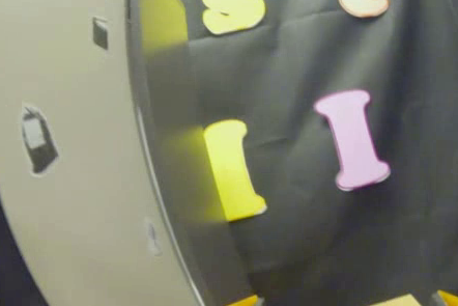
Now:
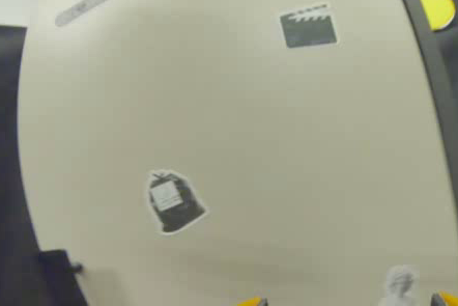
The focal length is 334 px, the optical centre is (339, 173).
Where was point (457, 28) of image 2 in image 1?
[264, 27]
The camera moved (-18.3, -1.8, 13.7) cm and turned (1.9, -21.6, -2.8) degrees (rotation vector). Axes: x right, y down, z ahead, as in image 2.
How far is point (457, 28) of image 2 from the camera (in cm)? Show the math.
In image 1: (264, 27)
Lens distortion: too large to triangulate
Depth by eye ~ 84.0 cm
